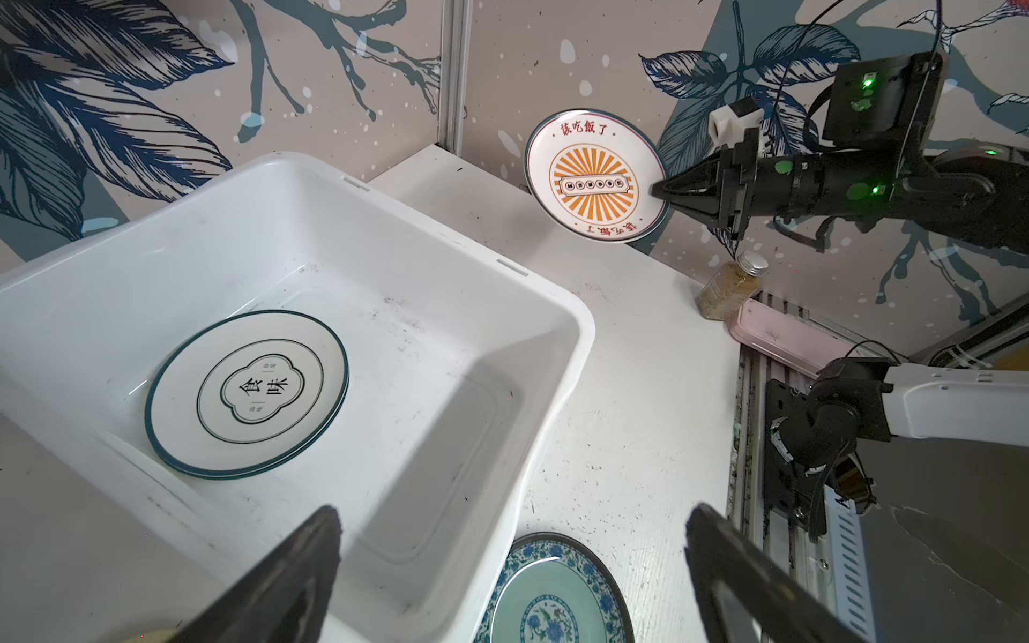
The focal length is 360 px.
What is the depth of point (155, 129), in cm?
38.2
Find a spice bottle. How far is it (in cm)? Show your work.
Position in the image: (734, 282)
Endpoints: (718, 271), (745, 299)
Size in pixels = √((745 − 718)² + (299 − 271)²) = 39 px
True size ≈ 5.9 cm
Depth = focal length × true size / size in pixels = 360 × 5.9 / 39 = 54.5 cm
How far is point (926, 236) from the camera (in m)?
0.536
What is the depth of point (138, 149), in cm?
37.8
